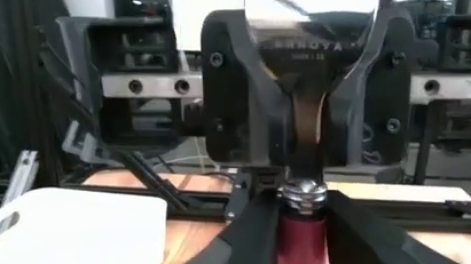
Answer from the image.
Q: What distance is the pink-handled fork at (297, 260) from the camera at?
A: Depth: 0.100 meters.
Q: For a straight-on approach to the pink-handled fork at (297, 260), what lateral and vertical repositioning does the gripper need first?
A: Approximately 0.003 meters left and 0.010 meters down.
